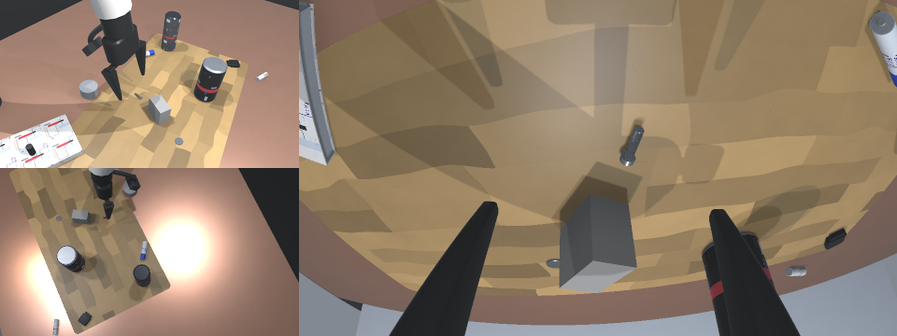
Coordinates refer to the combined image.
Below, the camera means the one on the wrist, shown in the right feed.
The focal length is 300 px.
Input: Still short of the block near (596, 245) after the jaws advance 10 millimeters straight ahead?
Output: yes
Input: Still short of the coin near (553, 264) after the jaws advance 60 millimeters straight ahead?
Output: yes
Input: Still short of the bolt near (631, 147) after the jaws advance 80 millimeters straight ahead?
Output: no
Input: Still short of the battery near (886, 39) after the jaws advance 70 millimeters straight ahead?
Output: no
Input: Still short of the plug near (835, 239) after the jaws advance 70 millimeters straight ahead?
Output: yes
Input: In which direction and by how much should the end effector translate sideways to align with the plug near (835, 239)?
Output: right by 323 millimeters
